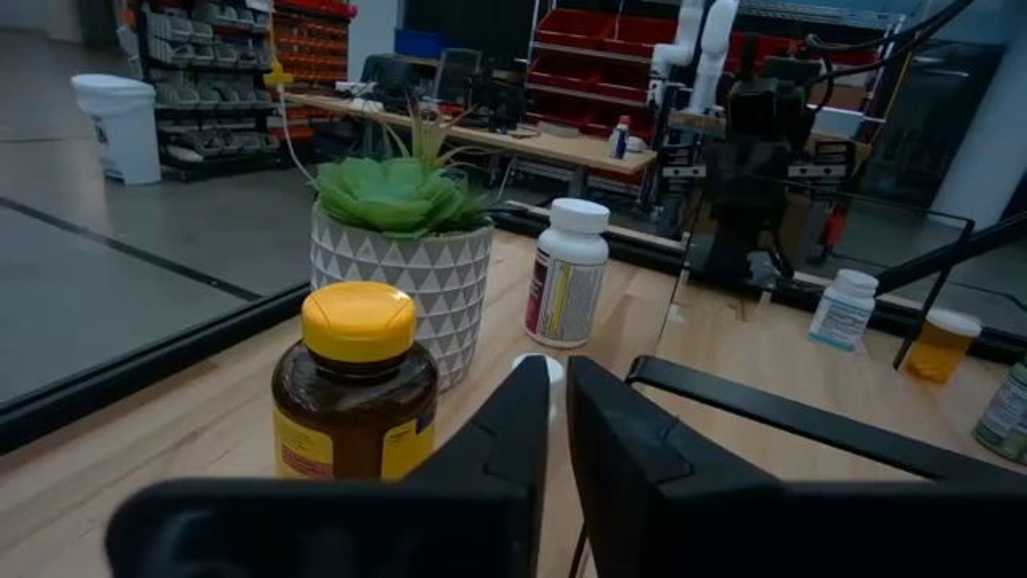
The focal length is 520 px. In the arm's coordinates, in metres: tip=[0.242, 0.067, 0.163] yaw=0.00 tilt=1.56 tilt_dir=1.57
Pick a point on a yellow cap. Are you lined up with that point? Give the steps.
Yellow cap: at (358, 312)
Spot straight below the gripper: below the image
Offset right in the image ≈ -0.069 m
Offset up in the image ≈ 0.097 m
Image right, in the arm's axes = (cos(yaw), sin(yaw)) = (cos(0.00), sin(0.00)) = (1.000, 0.000)
Image up, in the arm's axes = (-sin(yaw), cos(yaw)) = (0.000, 1.000)
Move = offset right × image right + offset up × image up = -0.069 × (1.000, 0.000) + 0.097 × (0.000, 1.000) = (-0.069, 0.097) m
Goal = tip + move = (0.242, 0.067) + (-0.069, 0.097) = (0.173, 0.164) m
Length of the move = √((-0.069)² + 0.097²) = 0.119 m
Lined up (within 0.02 m)? 0.119 ≥ 0.02, so no
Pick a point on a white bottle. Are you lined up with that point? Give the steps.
White bottle: at (572, 254)
Spot straight below the gripper: below the image
Offset right in the image ≈ 0.047 m
Offset up in the image ≈ 0.343 m
Image right, in the arm's axes = (cos(yaw), sin(yaw)) = (cos(0.00), sin(0.00)) = (1.000, 0.000)
Image up, in the arm's axes = (-sin(yaw), cos(yaw)) = (0.000, 1.000)
Move = offset right × image right + offset up × image up = 0.047 × (1.000, 0.000) + 0.343 × (0.000, 1.000) = (0.047, 0.343) m
Goal = tip + move = (0.242, 0.067) + (0.047, 0.343) = (0.289, 0.410) m
Length of the move = √(0.047² + 0.343²) = 0.346 m
Lined up (within 0.02 m)? 0.346 ≥ 0.02, so no
